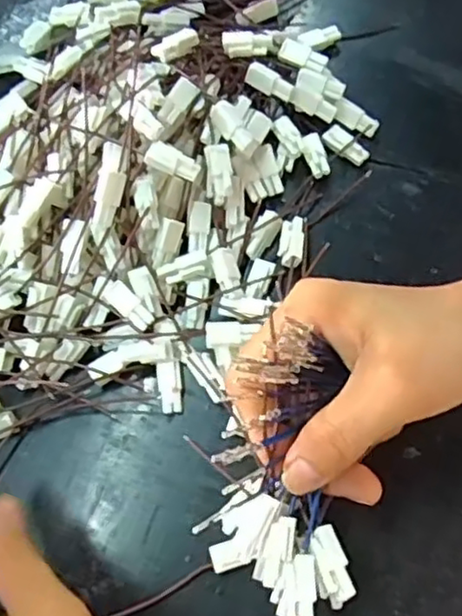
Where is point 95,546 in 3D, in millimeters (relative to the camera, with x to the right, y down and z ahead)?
(-58, 102, 290)

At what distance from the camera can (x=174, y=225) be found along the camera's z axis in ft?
1.03

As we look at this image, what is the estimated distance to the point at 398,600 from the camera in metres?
0.27

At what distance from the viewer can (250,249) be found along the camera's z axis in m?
0.33

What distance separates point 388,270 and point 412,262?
0.01m

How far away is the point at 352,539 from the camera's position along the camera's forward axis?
0.899ft

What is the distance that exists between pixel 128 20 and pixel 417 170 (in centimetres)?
17.4

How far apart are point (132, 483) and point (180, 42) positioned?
21.5 cm

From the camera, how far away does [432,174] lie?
1.116ft

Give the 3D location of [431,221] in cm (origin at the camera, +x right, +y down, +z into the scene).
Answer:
(10.0, -4.3, 33.3)

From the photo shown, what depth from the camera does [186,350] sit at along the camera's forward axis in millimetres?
311

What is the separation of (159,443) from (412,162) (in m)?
0.19

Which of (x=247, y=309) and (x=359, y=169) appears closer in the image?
(x=247, y=309)

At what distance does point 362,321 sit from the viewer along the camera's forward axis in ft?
0.79

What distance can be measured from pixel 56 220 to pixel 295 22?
18.9 centimetres

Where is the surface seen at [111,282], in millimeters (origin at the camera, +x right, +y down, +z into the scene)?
(-56, -12, 311)

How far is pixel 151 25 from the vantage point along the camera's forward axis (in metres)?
0.36

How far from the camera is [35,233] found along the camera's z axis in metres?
0.32

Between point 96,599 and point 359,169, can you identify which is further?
point 359,169

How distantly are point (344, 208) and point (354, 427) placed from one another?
14.3cm
